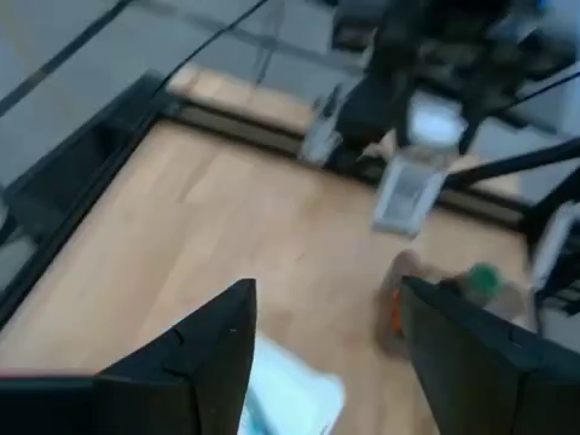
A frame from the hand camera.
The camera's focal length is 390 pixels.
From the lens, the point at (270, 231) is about 0.64 m away.
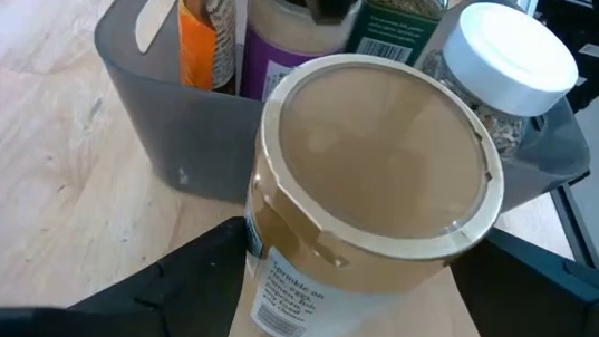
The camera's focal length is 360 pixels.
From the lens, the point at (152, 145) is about 0.15 m away.
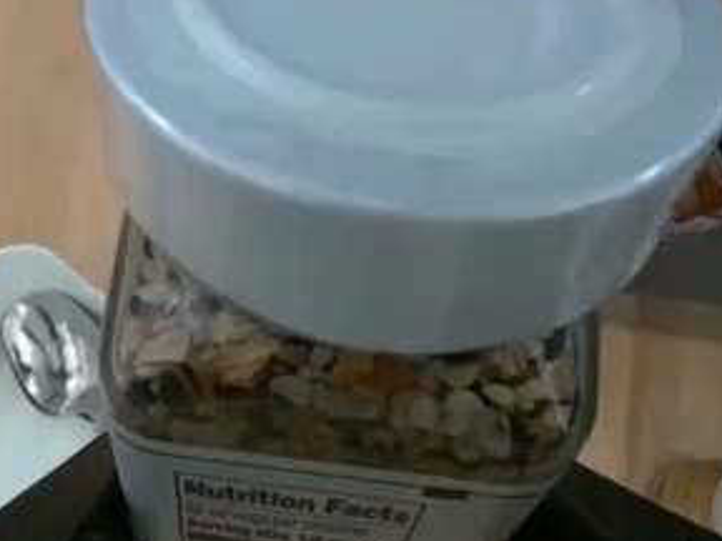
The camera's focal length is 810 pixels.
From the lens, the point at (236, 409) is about 0.06 m away.
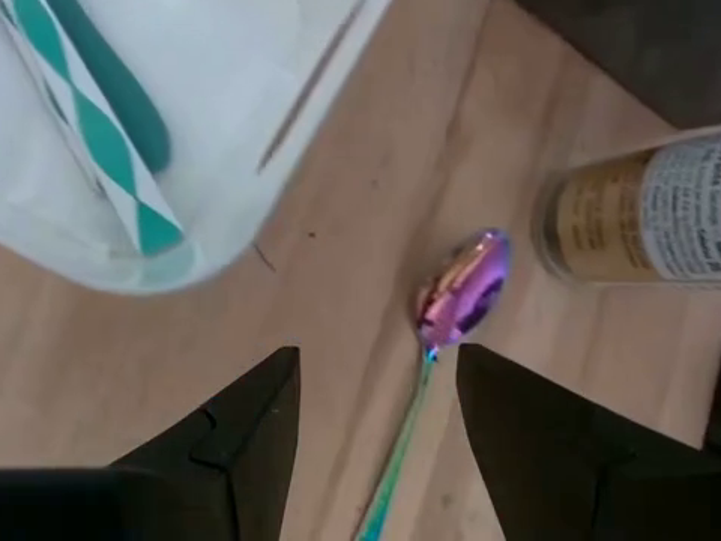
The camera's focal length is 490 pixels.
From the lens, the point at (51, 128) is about 0.14 m away.
